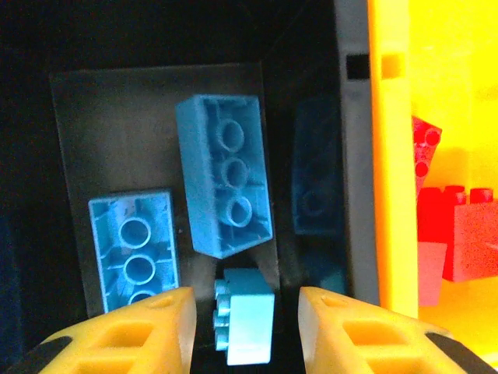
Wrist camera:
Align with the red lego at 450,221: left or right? right
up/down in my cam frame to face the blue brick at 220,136 up
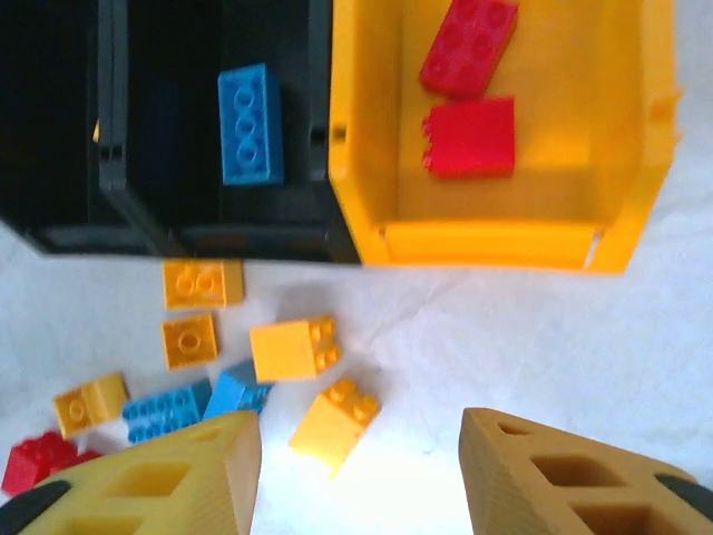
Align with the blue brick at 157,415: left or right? left
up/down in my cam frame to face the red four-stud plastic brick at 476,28 up
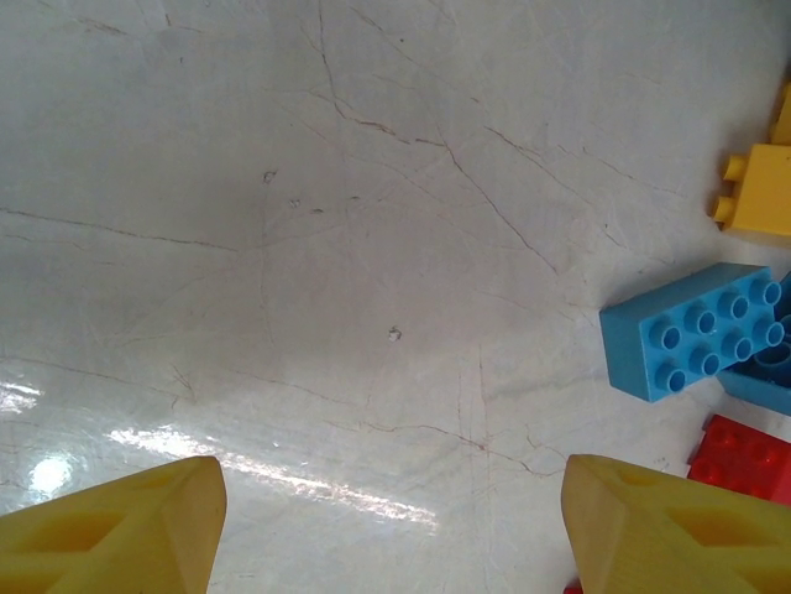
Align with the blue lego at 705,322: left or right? right
